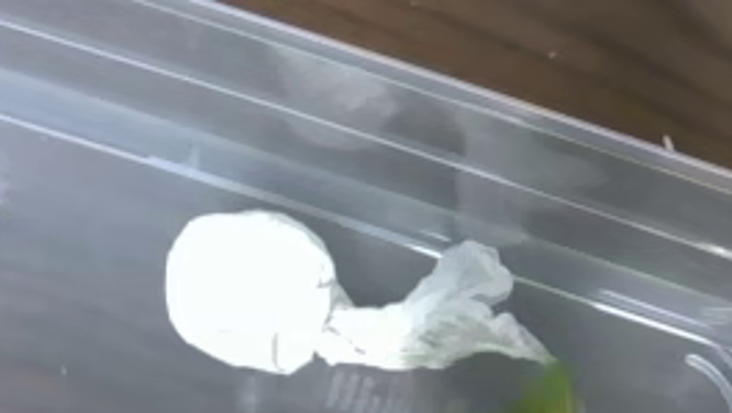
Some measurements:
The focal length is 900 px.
Between point x=533, y=137 and point x=79, y=236, the one that lies farther from the camera is point x=79, y=236.
The estimated depth of point x=514, y=29 from the camera is 30.4 centimetres.
The camera sees point x=489, y=65 at a depth of 30.0 centimetres.
The camera sees point x=142, y=234 at a depth of 28.6 centimetres.
Point x=206, y=65 appears at a camera distance of 27.7 centimetres.
Point x=145, y=209 is at a depth of 28.9 centimetres.
